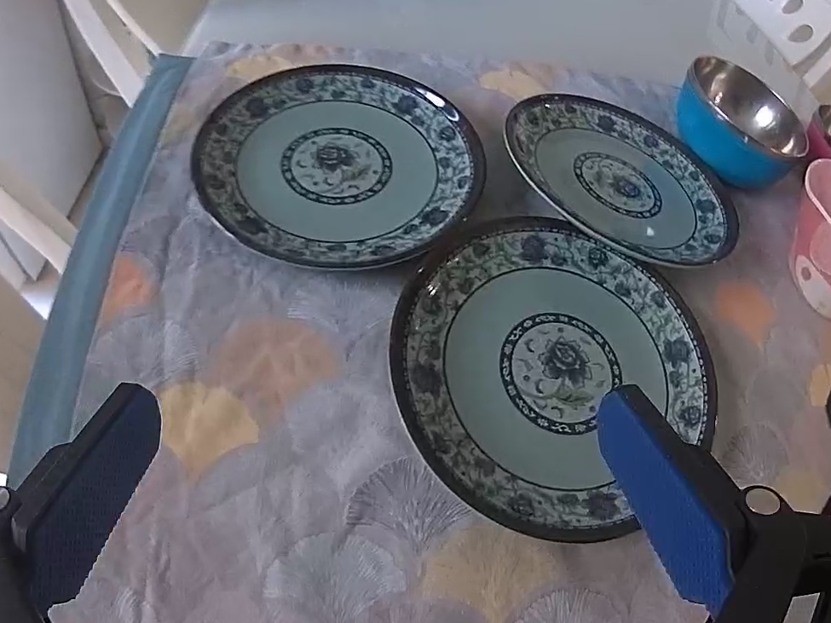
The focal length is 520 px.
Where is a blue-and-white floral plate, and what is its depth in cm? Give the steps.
Position in the image: (326, 166)
Opposite edges: (192, 167), (484, 167)
Size in pixels = 484 - 192 = 292 px
Real size ≈ 17.4 cm
Distance from the camera = focal length * real size / size in pixels = 520 * 17.4 / 292 = 31.0 cm
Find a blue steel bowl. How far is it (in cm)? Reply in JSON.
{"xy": [747, 135], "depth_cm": 29.4}
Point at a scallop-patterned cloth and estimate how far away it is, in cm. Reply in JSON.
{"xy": [293, 601], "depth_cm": 17.2}
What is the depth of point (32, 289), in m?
1.02
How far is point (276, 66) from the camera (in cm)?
38.2
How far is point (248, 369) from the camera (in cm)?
23.4
